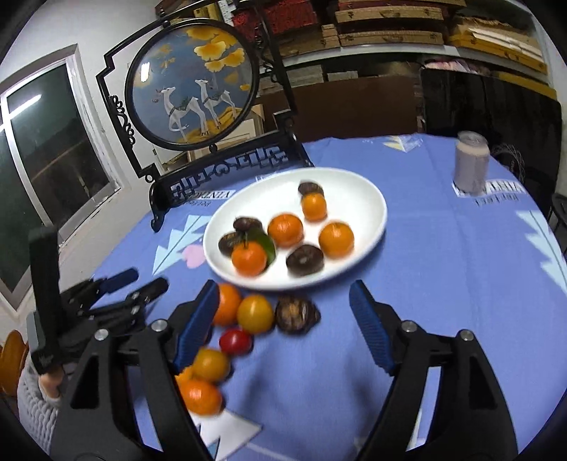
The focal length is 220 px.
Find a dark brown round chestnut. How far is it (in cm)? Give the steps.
Location: (306, 260)
Edge pixels: (287, 266), (322, 253)
Apparent span = √((322 − 287)² + (266 − 253)²) = 37 px
True span ≈ 4.0 cm
Depth = focal length × true span / apparent span = 220 × 4.0 / 37 = 23.8 cm
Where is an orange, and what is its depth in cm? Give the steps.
Location: (335, 237)
Edge pixels: (318, 240), (353, 240)
Apparent span = 353 − 318 = 35 px
True span ≈ 3.9 cm
Depth = focal length × true span / apparent span = 220 × 3.9 / 35 = 24.5 cm
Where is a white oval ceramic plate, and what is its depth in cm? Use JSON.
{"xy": [355, 202], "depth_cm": 31.1}
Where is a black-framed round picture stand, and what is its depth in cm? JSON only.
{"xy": [194, 79], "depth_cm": 35.0}
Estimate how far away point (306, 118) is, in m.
1.064
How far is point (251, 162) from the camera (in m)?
0.481
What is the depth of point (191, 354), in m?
0.070
